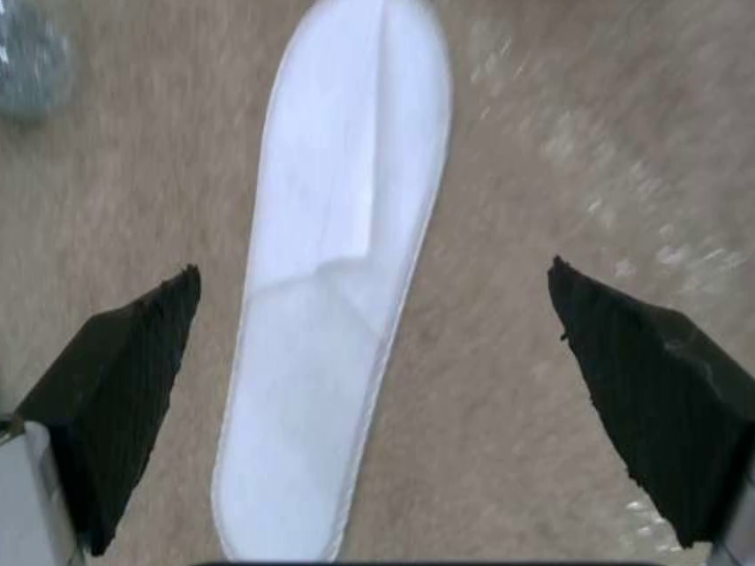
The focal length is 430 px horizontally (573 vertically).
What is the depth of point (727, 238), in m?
0.221
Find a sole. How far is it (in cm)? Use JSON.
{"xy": [332, 300], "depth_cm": 25.5}
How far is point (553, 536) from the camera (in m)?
0.229
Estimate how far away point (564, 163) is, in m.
0.239
